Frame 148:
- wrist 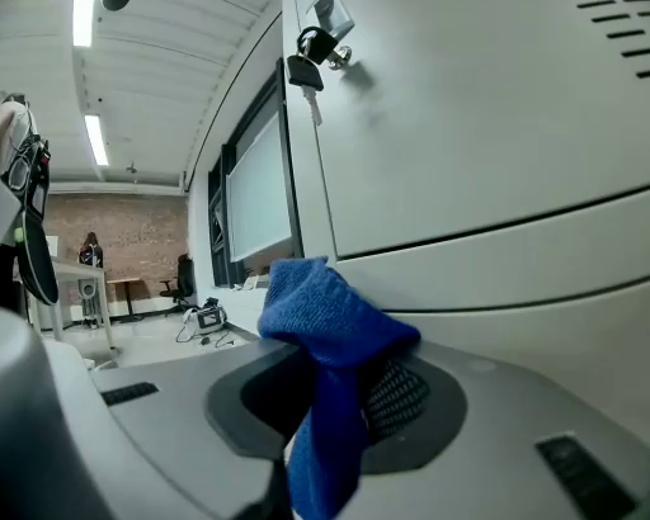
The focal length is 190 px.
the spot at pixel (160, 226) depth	3.3 m
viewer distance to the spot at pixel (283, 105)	1.3 m
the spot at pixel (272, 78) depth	1.6 m
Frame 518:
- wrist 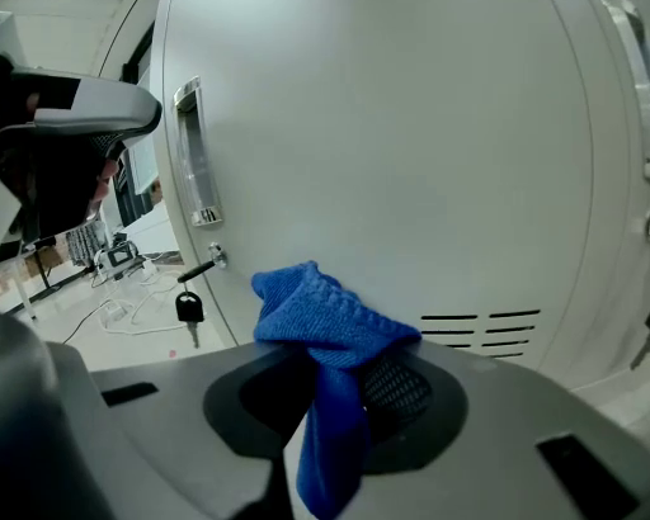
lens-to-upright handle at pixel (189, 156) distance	0.1 m
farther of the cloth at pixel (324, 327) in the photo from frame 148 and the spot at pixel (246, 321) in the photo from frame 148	the spot at pixel (246, 321) in the photo from frame 148
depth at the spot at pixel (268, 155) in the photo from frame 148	1.7 m
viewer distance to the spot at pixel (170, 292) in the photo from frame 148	3.2 m
